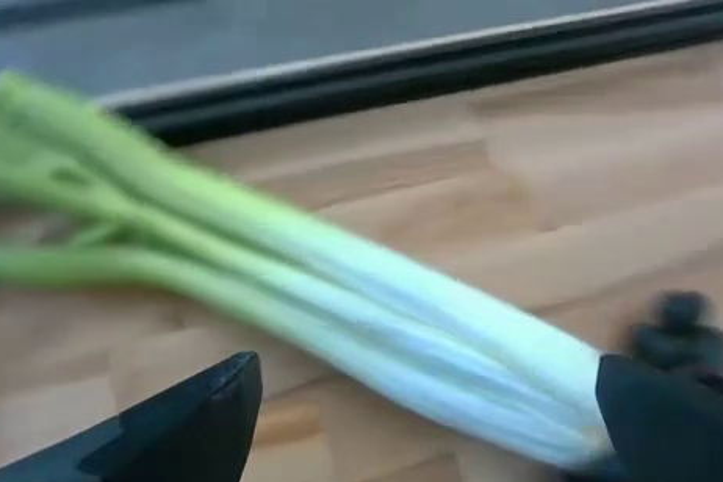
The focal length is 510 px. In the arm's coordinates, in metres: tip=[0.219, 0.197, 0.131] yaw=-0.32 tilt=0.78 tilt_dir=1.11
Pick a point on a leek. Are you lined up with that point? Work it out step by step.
Leek: pixel (349, 320)
Going straight down, the gripper lands at: (372, 445)
Error right in the picture ≈ -0.014 m
Error up in the picture ≈ 0.047 m
Picture right, in the arm's axes = (cos(yaw), sin(yaw)) = (cos(-0.32), sin(-0.32)) = (0.949, -0.315)
Picture up, in the arm's axes = (-sin(yaw), cos(yaw)) = (0.315, 0.949)
Move = error right × picture right + error up × picture up = -0.014 × (0.949, -0.315) + 0.047 × (0.315, 0.949) = (0.002, 0.049) m
New position = tip + move = (0.219, 0.197) + (0.002, 0.049) = (0.221, 0.246) m
Length of the move = √(0.002² + 0.049²) = 0.049 m
Lined up (within 0.02 m)? 0.049 ≥ 0.02, so no
